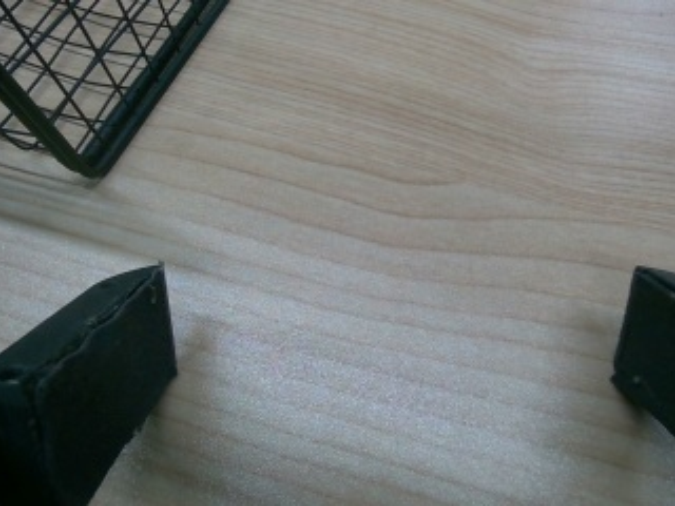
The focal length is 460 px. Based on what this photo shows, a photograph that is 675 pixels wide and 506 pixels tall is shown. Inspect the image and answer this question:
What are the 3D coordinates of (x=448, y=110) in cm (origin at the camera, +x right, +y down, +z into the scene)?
(3.1, -4.0, 12.6)

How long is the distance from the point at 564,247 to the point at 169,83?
116mm

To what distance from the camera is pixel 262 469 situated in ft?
0.288

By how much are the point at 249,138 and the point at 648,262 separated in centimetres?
10.4

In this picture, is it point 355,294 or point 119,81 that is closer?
point 355,294

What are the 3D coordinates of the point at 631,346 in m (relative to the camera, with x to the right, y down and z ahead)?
(0.051, 0.016, 0.077)

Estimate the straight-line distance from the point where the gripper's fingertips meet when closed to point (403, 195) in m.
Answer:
0.021

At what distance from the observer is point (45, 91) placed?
13.4 centimetres

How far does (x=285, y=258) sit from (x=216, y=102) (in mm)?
54

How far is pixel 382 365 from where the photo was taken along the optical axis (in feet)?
0.314

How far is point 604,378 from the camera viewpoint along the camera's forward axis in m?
0.092

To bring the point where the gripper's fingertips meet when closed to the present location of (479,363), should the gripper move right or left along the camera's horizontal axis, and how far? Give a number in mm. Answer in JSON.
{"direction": "right", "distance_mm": 17}

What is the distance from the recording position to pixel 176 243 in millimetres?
111

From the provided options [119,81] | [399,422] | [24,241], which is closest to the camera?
[399,422]

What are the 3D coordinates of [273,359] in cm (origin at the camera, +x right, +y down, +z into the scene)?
(-1.3, 2.2, 9.7)

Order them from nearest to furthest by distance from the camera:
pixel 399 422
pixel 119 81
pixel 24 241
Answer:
pixel 399 422
pixel 24 241
pixel 119 81

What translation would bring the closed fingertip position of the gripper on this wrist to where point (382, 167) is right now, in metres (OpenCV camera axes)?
(-0.001, -0.029, 0.006)

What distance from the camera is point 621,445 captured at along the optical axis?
3.41 inches

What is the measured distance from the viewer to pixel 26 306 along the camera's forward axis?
0.105 m

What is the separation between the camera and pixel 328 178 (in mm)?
118

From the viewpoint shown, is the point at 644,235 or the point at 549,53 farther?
the point at 549,53

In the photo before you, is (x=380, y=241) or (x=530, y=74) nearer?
(x=380, y=241)

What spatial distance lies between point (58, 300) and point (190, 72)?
74 millimetres

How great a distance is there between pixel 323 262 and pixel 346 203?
0.056 feet

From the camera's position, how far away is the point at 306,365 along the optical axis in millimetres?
96

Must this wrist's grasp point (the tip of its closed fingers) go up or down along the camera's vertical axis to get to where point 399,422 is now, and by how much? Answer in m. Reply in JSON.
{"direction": "down", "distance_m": 0.027}

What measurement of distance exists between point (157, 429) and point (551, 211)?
0.101 meters
